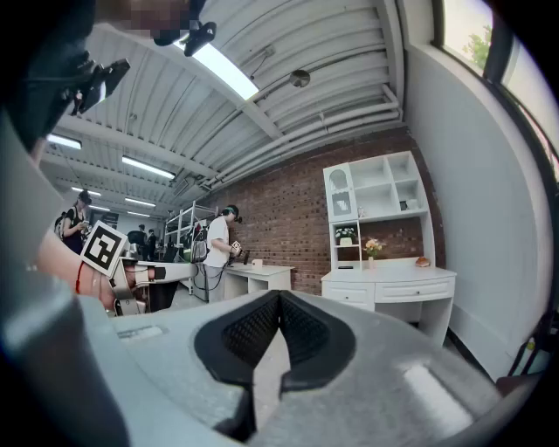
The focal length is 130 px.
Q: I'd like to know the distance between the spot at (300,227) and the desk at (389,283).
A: 1.30 m.
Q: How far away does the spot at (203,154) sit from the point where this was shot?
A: 2.35 m.
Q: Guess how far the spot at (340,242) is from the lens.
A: 1.41 m.
